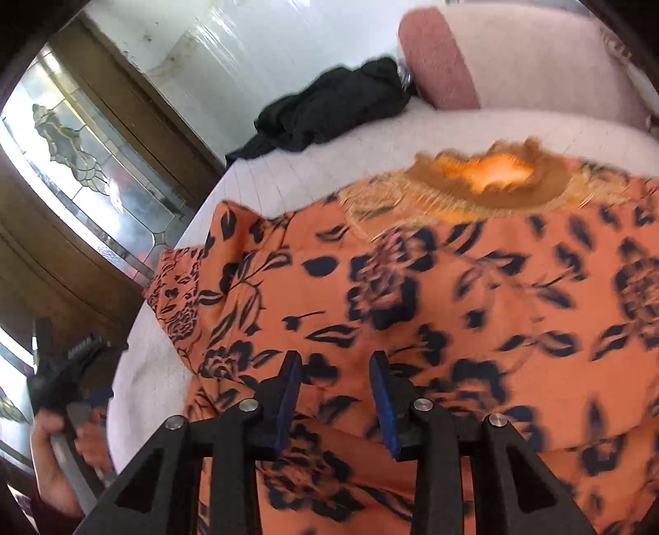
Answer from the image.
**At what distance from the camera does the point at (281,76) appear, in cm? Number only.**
58.7

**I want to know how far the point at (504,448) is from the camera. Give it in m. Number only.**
0.051

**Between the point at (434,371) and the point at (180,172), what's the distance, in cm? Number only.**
103.7

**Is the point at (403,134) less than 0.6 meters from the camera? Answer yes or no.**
yes

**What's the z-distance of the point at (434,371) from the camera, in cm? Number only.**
11.2

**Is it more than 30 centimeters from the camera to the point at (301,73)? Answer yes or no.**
yes

